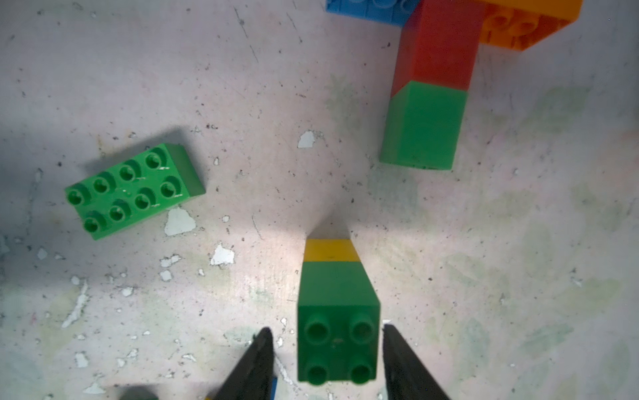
Should you shift left or right to be lined up with the green square lego brick located at (x=151, y=182)? Left
To get the green square lego brick located at (x=151, y=182) straight ahead of the gripper, up or down in its camera view? Up
In the approach direction, what's the distance between the fingertips and the green square lego brick located at (x=151, y=182) (mm)? 60 mm
